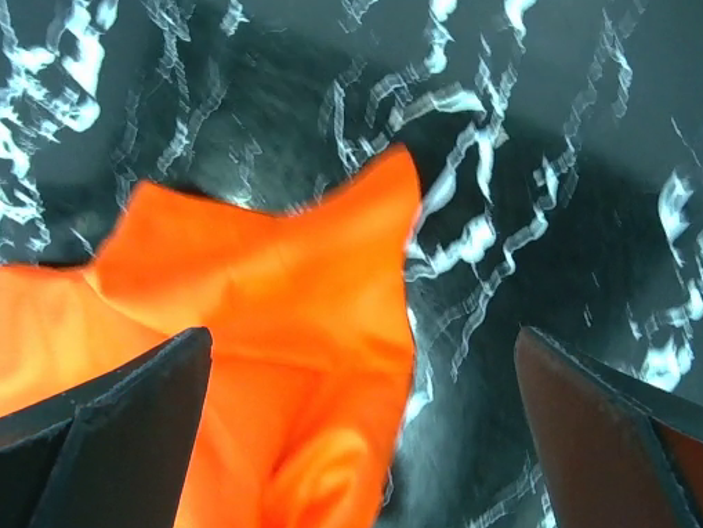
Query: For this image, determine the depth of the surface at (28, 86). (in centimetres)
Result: 29.3
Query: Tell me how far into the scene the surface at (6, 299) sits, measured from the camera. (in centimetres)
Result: 29.1
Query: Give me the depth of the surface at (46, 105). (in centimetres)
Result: 29.2
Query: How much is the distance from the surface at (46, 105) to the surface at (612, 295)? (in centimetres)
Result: 30.5
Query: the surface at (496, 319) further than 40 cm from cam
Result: nope
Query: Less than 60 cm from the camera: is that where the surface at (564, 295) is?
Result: yep
